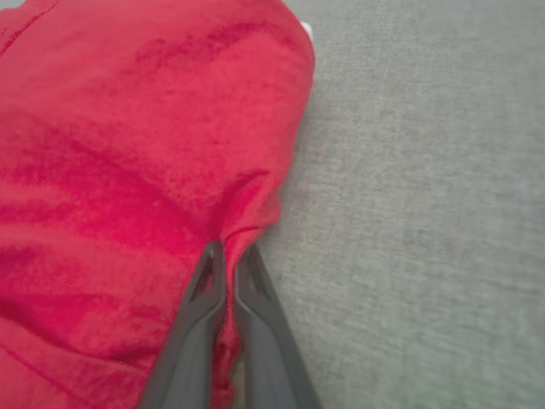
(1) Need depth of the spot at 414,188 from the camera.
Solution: Approx. 4.2 in
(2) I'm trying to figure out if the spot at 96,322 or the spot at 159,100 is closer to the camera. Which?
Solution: The spot at 96,322
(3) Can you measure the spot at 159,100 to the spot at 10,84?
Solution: Approx. 2.5 in
